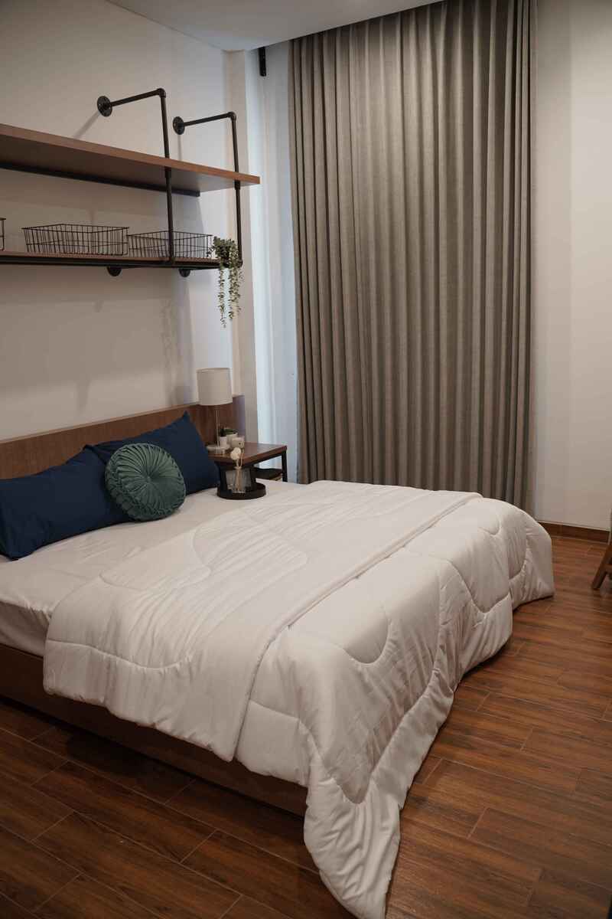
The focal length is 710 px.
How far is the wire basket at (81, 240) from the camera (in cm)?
339.3
